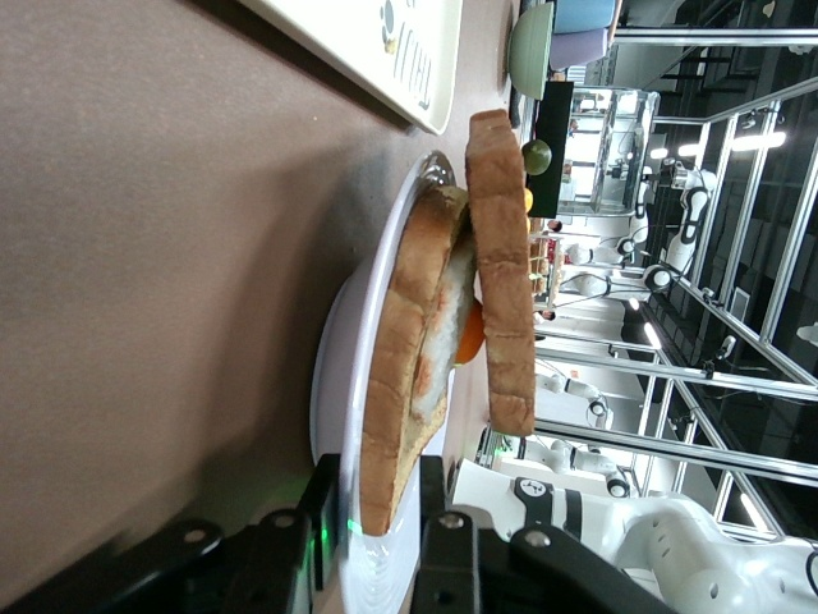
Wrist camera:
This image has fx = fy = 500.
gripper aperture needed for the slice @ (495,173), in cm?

roughly 1.6 cm

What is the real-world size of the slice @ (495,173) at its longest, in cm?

roughly 12.0 cm

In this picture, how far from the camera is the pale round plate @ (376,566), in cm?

roughly 21.0 cm

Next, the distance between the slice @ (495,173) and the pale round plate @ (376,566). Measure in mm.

roughly 166 mm

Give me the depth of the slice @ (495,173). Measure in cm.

roughly 16.2 cm

